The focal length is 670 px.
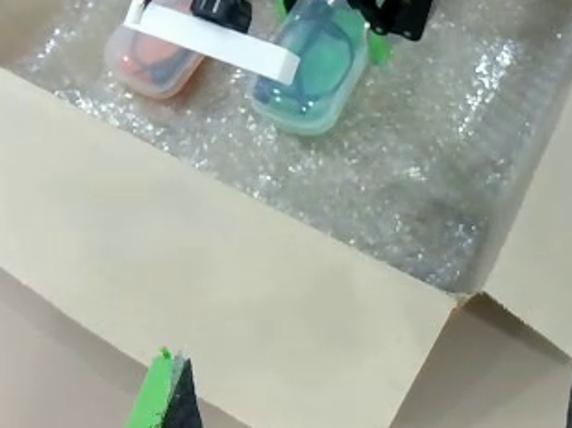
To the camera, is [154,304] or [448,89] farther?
[448,89]

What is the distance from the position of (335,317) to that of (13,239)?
0.709 feet

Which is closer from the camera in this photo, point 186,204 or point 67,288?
point 186,204

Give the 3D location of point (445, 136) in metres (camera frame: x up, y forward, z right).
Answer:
(0.050, 0.424, 0.103)

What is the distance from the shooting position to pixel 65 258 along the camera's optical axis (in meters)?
0.393

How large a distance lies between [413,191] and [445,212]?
0.93 inches

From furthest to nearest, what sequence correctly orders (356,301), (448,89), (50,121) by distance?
(448,89), (50,121), (356,301)

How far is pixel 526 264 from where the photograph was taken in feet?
1.011

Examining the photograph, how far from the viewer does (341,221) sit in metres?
0.414

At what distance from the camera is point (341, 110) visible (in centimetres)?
43.0

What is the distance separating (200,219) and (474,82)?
0.694 ft

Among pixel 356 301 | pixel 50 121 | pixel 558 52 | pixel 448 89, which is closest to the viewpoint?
pixel 356 301

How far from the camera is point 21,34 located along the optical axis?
0.449 metres

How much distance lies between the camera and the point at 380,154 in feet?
1.392

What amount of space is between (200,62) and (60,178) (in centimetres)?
13.1

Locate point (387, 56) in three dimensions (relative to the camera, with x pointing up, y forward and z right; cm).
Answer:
(10.6, 44.1, 6.8)

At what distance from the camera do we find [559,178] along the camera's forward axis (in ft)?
1.044

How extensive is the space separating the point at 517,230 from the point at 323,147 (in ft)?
0.526

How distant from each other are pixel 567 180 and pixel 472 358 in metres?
0.134

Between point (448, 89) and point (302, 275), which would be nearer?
point (302, 275)

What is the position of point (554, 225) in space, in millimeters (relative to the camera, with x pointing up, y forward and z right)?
(-6, 317, 134)

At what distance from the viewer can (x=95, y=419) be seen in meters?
0.412

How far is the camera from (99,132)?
358mm
